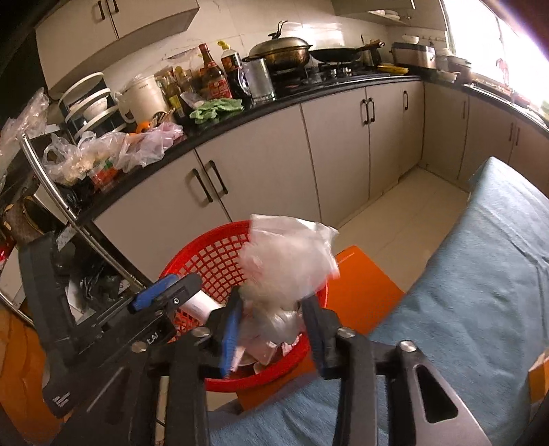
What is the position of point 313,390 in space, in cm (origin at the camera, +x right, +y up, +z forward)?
(3.3, -11.8, 12.8)

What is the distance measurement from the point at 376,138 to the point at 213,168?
33.21 inches

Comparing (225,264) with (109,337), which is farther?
(225,264)

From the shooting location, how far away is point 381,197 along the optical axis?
1242mm

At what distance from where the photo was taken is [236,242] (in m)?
0.29

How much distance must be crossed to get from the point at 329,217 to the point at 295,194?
297 millimetres

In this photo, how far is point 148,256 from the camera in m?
0.65

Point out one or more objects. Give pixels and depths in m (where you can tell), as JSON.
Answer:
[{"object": "metal rail", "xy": [51, 185]}, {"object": "blue-covered table", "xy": [480, 274]}, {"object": "blurred clear plastic bag", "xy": [288, 261]}, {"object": "orange seat", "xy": [364, 285], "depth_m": 0.359}, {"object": "red mesh basket", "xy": [206, 237]}]

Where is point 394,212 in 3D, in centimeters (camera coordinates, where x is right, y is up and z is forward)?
(76.5, 14.7, 112.9)

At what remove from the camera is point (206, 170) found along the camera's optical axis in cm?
59.9

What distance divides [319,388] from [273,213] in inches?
29.29

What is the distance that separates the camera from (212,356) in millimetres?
66

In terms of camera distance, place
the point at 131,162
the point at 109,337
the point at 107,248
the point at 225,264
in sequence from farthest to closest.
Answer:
the point at 107,248, the point at 131,162, the point at 225,264, the point at 109,337

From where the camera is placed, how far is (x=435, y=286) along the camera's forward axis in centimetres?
14.8

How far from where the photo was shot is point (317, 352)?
71 mm

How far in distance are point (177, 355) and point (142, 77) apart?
36.17 inches

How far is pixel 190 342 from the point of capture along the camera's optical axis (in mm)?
69

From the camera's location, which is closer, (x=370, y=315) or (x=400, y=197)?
(x=370, y=315)
